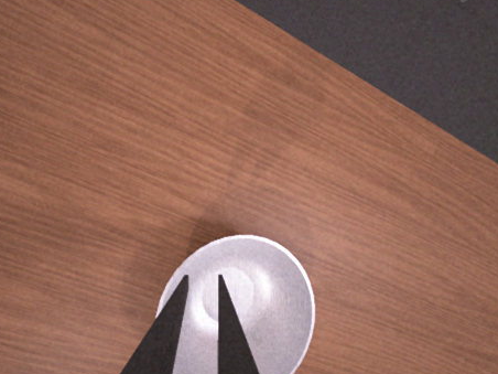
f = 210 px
Find the gripper displacement, left-right and up-down in the camera view, that aligns it with the bowl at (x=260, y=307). Right: 6.4 cm, down: 9.4 cm
Range to the bowl? 26.4 cm
